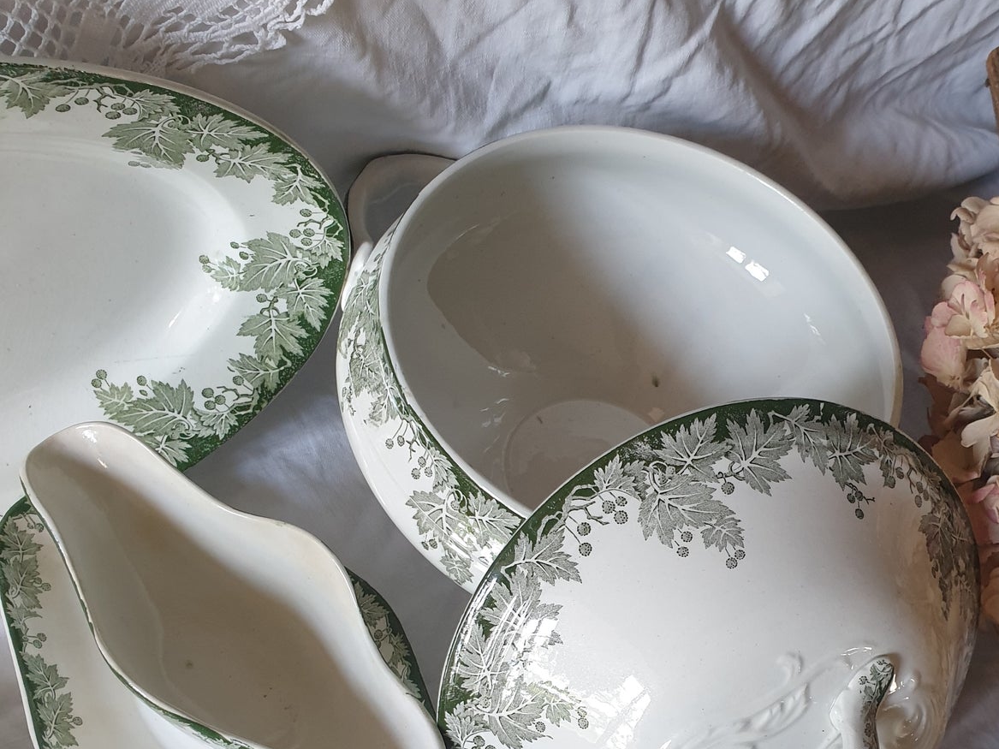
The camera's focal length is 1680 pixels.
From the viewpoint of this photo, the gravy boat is 0.69m away.
